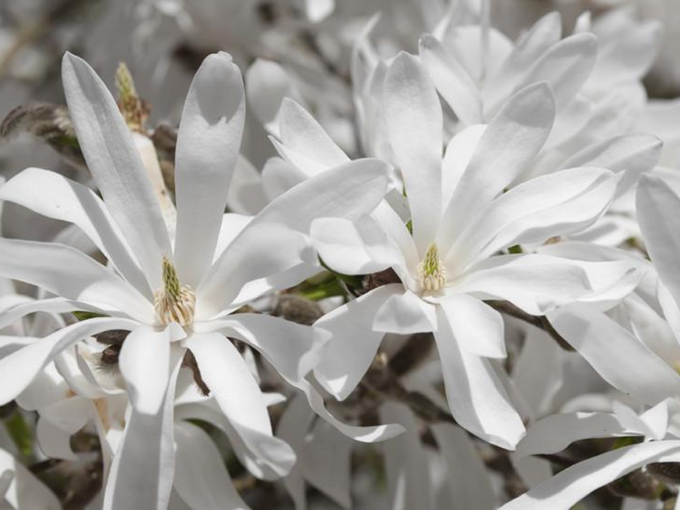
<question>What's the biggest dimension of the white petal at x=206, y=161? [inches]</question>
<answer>approximately 2.0 inches</answer>
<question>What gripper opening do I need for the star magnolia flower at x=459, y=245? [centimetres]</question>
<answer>approximately 7.2 centimetres</answer>
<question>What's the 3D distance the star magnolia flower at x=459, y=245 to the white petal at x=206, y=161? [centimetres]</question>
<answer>approximately 5.9 centimetres</answer>
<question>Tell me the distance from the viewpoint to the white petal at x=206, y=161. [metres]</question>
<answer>approximately 0.334 metres</answer>
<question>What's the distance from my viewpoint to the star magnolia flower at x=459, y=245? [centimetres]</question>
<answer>approximately 34.7 centimetres</answer>
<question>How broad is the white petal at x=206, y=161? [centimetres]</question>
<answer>approximately 1.3 centimetres</answer>
